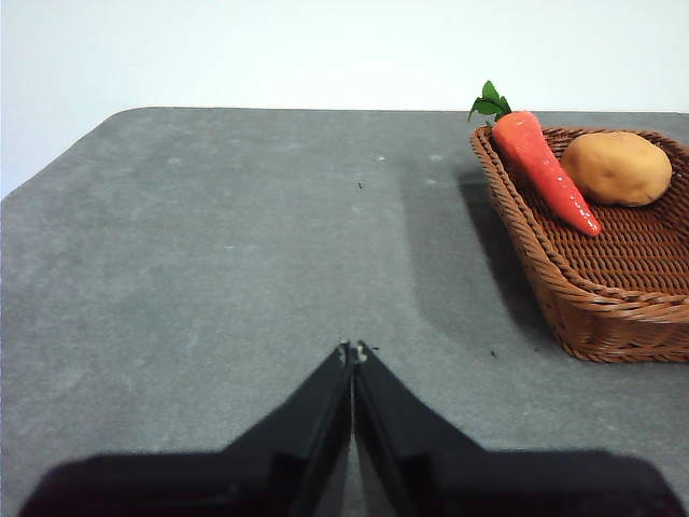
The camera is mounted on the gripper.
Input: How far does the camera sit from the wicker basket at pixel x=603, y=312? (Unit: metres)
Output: Approximately 0.244 metres.
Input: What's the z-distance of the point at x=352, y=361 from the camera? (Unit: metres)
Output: 0.117 metres from the camera.
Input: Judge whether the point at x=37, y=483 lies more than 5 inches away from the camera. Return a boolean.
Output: True
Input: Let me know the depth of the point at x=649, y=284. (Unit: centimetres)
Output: The depth is 34.5 centimetres.
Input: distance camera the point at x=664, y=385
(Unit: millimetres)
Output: It's about 282 millimetres away.
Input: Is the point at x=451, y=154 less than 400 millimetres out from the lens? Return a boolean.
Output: False
